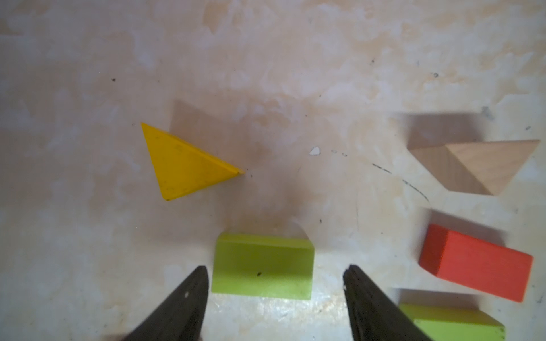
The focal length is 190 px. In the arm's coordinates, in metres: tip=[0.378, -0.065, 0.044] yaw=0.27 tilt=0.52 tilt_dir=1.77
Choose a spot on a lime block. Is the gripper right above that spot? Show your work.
Lime block: pixel (263, 266)
Spot straight below the gripper: (275, 263)
Gap right in the image ≈ -0.007 m
Gap up in the image ≈ 0.000 m
Image right, in the arm's axes = (cos(yaw), sin(yaw)) = (cos(0.27), sin(0.27)) = (0.964, 0.267)
Image up, in the arm's axes = (-sin(yaw), cos(yaw)) = (-0.267, 0.964)
Move = gap right × image right + gap up × image up = -0.007 × (0.964, 0.267) + 0.000 × (-0.267, 0.964) = (-0.007, -0.002) m
Goal = tip + move = (0.378, -0.065) + (-0.007, -0.002) = (0.371, -0.067) m
Distance to move = √((-0.007)² + (-0.002)²) = 0.007 m
Lined up (within 0.02 m)? 0.007 < 0.02, so yes
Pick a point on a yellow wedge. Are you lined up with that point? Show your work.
Yellow wedge: pixel (182, 165)
Spot straight below the gripper: (275, 263)
Gap right in the image ≈ -0.049 m
Gap up in the image ≈ 0.053 m
Image right, in the arm's axes = (cos(yaw), sin(yaw)) = (cos(0.27), sin(0.27)) = (0.964, 0.267)
Image up, in the arm's axes = (-sin(yaw), cos(yaw)) = (-0.267, 0.964)
Move = gap right × image right + gap up × image up = -0.049 × (0.964, 0.267) + 0.053 × (-0.267, 0.964) = (-0.061, 0.038) m
Goal = tip + move = (0.378, -0.065) + (-0.061, 0.038) = (0.317, -0.027) m
Distance to move = √((-0.061)² + 0.038²) = 0.072 m
Lined up (within 0.02 m)? 0.072 ≥ 0.02, so no
